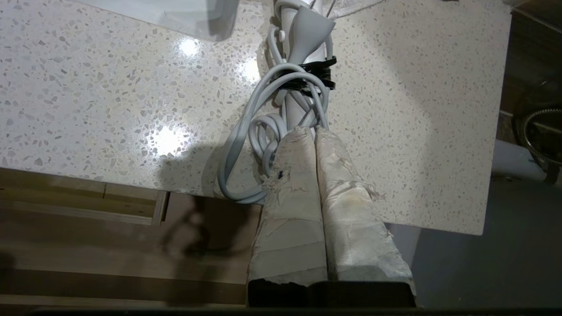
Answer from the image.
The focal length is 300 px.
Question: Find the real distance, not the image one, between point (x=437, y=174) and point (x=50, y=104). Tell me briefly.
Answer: approx 35.6 cm

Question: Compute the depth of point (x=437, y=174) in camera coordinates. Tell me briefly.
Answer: Looks like 31.7 cm.

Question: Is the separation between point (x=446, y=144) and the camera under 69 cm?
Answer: Yes

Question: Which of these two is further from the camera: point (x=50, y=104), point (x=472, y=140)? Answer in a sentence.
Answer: The farther one is point (x=472, y=140).

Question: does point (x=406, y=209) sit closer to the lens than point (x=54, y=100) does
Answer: No

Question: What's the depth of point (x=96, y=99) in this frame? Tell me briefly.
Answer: Roughly 23.4 cm.

